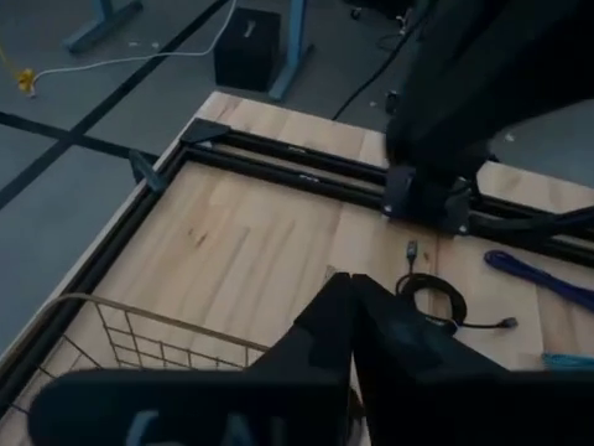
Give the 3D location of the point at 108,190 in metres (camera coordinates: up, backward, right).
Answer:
(0.139, -1.744, -0.799)

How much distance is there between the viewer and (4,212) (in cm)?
162.2

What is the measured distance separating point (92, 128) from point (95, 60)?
651mm

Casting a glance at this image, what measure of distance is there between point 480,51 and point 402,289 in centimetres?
42.3

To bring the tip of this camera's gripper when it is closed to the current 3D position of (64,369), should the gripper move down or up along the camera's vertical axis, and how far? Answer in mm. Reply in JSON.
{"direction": "down", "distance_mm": 126}

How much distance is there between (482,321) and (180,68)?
2405 mm

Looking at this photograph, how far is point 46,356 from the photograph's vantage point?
414 millimetres

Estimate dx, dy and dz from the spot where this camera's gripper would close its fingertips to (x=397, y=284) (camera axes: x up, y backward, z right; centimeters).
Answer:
(-5.7, -38.9, 11.1)

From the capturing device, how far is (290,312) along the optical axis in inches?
18.40

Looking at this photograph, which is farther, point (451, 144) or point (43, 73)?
point (43, 73)

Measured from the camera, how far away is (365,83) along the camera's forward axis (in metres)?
2.405

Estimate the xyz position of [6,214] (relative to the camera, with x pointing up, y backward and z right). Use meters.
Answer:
(0.031, -1.614, -1.129)

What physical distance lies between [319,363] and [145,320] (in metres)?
0.432

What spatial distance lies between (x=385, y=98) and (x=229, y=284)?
2127mm

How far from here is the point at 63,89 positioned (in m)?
2.196

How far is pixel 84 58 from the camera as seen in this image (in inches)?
94.75

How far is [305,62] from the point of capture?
253.9cm

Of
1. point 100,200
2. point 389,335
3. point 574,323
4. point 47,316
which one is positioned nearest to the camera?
point 389,335

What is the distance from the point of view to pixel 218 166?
0.613m

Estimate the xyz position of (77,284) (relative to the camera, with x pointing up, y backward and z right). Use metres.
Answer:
(-0.068, -0.457, -0.244)

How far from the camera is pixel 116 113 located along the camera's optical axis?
210.6cm

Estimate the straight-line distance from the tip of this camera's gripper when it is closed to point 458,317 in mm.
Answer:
413

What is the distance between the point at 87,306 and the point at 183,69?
7.424ft

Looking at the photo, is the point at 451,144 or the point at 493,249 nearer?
the point at 451,144

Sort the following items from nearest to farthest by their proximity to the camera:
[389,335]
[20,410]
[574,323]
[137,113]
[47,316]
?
[389,335] < [20,410] < [47,316] < [574,323] < [137,113]

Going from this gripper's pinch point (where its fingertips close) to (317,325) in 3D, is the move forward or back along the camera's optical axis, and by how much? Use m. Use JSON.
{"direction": "back", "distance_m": 0.035}
